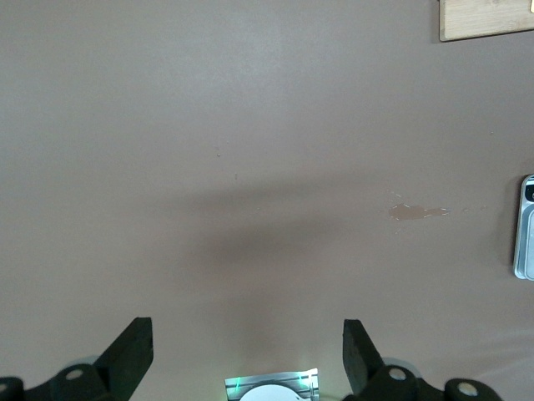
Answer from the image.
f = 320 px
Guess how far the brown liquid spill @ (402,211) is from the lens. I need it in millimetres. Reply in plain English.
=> Looks like 588mm.
